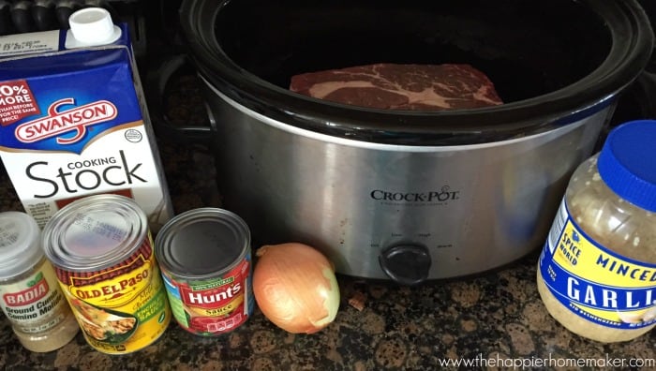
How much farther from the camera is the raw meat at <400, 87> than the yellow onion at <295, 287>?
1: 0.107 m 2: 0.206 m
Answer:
1: 0.107 m
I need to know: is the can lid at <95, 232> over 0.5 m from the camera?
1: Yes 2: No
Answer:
1: Yes
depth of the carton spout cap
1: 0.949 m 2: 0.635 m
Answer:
2: 0.635 m
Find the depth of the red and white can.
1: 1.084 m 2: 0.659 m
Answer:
2: 0.659 m
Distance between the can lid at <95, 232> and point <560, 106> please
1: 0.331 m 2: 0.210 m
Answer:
1: 0.331 m
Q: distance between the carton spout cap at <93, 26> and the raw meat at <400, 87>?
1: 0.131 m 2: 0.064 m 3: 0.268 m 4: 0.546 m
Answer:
3: 0.268 m
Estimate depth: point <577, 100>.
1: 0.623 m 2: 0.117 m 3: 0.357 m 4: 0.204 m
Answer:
1: 0.623 m
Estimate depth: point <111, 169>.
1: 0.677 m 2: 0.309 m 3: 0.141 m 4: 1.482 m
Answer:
1: 0.677 m
